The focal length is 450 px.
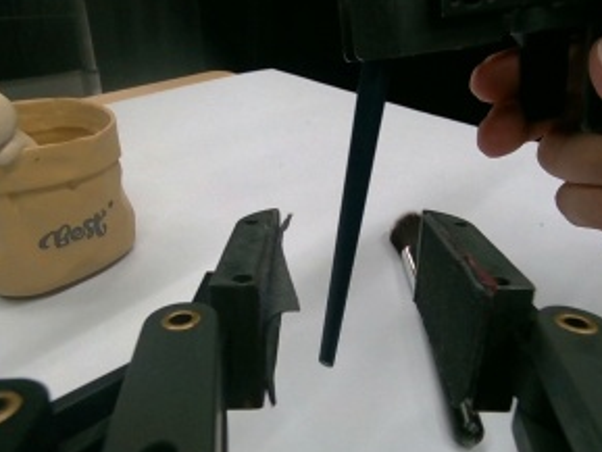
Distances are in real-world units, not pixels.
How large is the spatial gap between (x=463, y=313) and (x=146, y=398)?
55mm

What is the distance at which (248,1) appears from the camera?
137.2 centimetres

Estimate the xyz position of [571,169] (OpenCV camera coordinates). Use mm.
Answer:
(99, -20, 163)

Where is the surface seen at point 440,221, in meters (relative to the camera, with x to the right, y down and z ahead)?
(0.031, -0.001, 0.099)

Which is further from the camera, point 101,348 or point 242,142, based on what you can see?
point 242,142

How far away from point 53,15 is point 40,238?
1.703 m

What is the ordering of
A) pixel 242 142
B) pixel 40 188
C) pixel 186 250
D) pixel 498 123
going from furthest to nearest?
pixel 242 142
pixel 186 250
pixel 40 188
pixel 498 123

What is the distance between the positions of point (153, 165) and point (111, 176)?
0.446 ft

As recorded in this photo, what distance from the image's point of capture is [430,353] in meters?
0.213

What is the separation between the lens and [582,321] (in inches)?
2.69

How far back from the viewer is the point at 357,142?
121 millimetres

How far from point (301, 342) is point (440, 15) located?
0.503 ft

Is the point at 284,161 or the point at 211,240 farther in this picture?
the point at 284,161

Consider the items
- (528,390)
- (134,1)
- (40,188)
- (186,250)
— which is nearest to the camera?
(528,390)

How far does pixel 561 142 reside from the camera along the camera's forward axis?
0.542 ft

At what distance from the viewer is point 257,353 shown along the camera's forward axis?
7.7cm

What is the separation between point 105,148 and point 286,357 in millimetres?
132

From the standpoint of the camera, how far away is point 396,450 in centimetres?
17.1

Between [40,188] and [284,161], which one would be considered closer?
[40,188]

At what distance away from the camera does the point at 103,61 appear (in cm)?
171.2

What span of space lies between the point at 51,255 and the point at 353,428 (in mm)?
160

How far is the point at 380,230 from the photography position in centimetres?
30.0

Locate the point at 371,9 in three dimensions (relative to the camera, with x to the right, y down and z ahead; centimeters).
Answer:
(1.7, -5.1, 10.7)
